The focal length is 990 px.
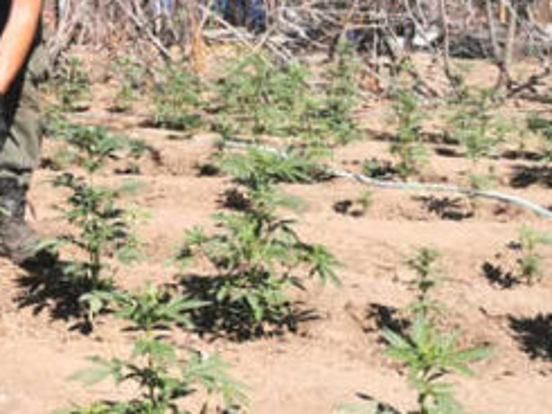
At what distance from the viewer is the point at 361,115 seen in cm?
852

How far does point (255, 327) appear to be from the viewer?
351 centimetres

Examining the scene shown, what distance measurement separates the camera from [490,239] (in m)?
4.73

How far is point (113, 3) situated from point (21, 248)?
657 centimetres

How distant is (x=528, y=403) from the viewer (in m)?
3.22

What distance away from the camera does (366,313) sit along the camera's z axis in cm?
372

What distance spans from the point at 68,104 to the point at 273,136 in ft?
5.86

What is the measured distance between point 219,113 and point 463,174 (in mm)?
2027

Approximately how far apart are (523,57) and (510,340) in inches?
420

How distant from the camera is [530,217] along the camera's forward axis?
5.29 metres

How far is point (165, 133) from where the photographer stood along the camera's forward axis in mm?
6853

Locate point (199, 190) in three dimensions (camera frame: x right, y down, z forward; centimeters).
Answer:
(-41, -9, 519)

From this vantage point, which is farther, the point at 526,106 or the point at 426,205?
the point at 526,106

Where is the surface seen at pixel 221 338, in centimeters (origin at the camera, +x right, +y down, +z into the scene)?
(-19, 45, 343)

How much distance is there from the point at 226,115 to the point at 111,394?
4233mm

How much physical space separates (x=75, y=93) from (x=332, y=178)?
2.83 meters

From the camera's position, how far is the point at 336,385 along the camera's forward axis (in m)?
3.14

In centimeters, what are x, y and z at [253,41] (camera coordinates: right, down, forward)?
(-25, -175, 1047)

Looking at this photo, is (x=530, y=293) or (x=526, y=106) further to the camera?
(x=526, y=106)

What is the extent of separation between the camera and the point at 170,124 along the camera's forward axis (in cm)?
711

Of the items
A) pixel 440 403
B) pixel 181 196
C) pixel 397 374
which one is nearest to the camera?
pixel 440 403

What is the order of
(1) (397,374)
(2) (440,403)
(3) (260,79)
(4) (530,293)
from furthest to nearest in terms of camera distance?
(3) (260,79), (4) (530,293), (1) (397,374), (2) (440,403)

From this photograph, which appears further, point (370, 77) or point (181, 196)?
point (370, 77)
